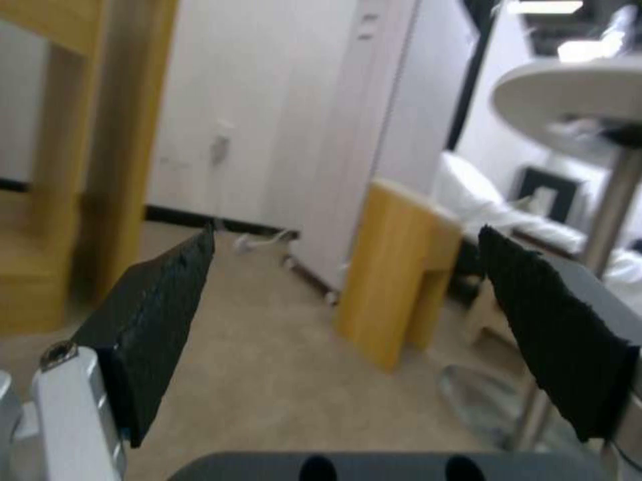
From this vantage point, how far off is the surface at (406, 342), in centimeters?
123.0 cm.
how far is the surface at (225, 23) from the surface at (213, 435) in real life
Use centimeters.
122.1 cm.
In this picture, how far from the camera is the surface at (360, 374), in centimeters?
92.1 cm.
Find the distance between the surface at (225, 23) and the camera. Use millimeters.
1329 mm.
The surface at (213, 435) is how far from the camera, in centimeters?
57.2 cm.
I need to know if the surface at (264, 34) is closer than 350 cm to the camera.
Yep.
